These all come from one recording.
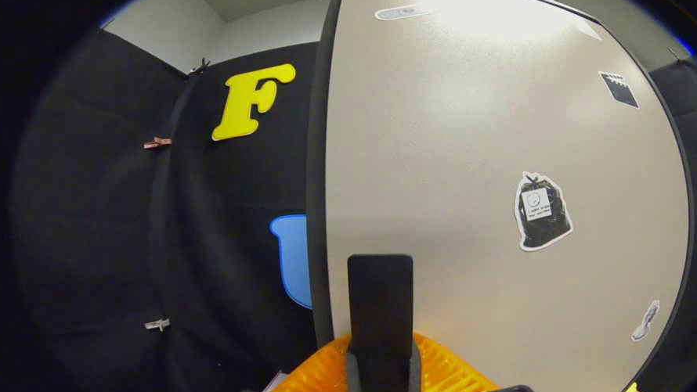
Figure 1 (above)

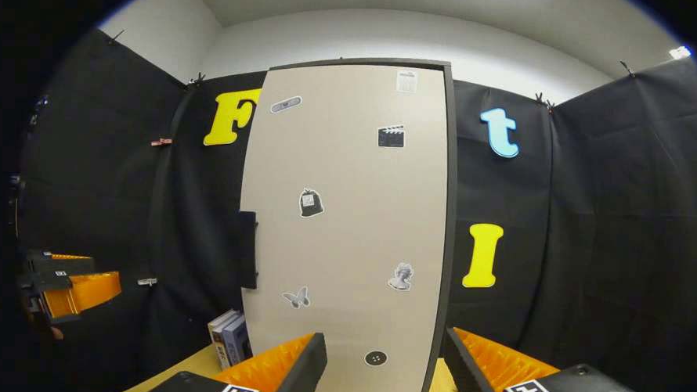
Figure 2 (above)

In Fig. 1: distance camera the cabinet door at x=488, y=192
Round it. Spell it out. Eleven centimetres
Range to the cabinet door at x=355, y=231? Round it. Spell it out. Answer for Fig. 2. Thirty-nine centimetres
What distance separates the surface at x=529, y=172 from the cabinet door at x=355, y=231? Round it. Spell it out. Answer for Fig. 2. Ninety-nine centimetres
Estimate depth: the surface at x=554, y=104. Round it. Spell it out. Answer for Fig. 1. Eleven centimetres
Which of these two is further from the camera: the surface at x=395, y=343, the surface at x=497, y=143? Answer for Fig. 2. The surface at x=497, y=143
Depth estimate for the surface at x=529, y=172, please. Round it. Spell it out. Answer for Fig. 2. Ninety-three centimetres
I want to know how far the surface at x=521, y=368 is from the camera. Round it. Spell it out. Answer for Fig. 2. Six centimetres
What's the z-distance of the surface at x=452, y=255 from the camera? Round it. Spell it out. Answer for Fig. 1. Eleven centimetres
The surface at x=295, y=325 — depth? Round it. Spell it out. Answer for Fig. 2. Thirty-eight centimetres
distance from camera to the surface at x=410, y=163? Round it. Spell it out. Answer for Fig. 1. Twelve centimetres
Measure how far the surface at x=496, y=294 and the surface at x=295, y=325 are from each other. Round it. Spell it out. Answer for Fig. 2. Ninety-one centimetres
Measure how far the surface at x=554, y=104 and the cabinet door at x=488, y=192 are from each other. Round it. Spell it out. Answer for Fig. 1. Nine centimetres
